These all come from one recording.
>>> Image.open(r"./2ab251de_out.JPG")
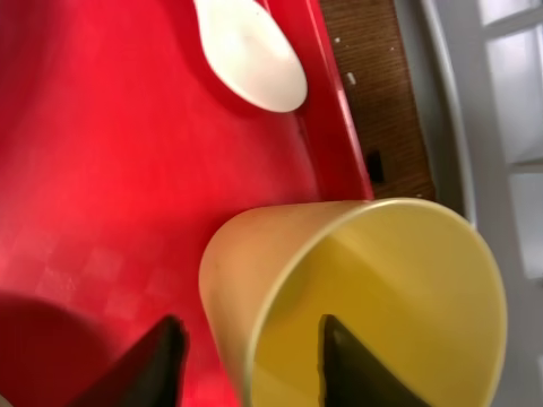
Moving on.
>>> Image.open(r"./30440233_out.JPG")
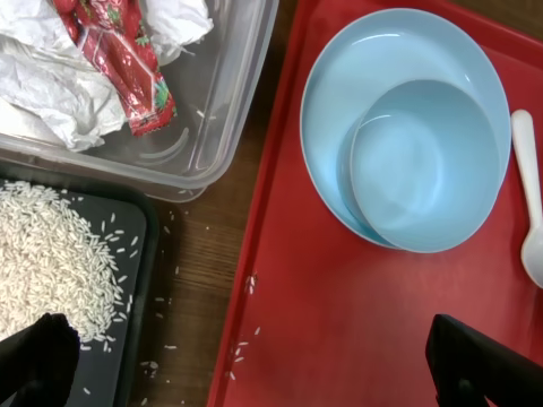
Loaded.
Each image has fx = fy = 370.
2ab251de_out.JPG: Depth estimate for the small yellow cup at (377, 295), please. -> 13.4 centimeters
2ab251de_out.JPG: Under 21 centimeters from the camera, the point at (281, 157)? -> yes
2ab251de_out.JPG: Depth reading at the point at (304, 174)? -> 17.0 centimeters
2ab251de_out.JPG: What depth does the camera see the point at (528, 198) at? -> 15.1 centimeters
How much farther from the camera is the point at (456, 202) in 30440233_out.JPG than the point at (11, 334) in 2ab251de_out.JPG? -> 18.0 centimeters
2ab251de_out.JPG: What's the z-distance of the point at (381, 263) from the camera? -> 13.1 centimeters
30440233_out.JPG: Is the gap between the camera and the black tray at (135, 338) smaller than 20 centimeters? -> no
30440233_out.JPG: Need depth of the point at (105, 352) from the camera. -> 24.5 centimeters
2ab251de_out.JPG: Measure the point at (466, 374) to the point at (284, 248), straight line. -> 6.9 centimeters
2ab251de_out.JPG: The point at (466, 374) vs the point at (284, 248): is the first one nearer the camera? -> no
